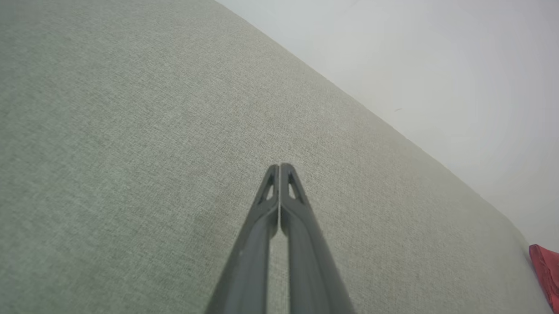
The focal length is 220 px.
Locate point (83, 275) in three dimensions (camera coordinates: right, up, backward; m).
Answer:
(-0.099, -0.060, -0.103)

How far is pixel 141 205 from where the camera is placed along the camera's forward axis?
13.2 centimetres

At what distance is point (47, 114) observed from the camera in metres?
0.135

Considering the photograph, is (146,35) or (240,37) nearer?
(146,35)

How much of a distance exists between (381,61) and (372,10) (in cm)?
11.7

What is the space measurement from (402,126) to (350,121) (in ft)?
1.288

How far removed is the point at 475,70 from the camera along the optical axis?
518mm

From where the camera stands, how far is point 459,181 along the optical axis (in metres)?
0.477

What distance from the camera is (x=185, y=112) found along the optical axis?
18.6 centimetres

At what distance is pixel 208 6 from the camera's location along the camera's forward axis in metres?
0.365

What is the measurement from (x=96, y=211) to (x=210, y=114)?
11.2 centimetres

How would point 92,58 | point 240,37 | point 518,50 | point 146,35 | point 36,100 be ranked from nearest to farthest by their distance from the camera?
point 36,100 → point 92,58 → point 146,35 → point 240,37 → point 518,50

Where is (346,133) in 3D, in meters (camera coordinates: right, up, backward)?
(0.089, 0.031, -0.296)

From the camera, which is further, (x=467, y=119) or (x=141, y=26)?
(x=467, y=119)

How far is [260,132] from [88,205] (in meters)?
0.140

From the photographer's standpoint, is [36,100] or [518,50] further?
[518,50]

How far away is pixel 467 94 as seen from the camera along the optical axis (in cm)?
55.1

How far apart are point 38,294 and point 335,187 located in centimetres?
21.6

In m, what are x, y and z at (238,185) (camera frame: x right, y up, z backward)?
(-0.032, -0.022, -0.171)

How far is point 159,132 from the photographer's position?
0.538 ft

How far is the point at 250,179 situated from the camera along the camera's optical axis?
0.587ft

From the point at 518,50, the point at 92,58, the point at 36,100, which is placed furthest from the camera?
the point at 518,50

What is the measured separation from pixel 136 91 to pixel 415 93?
24.82 inches
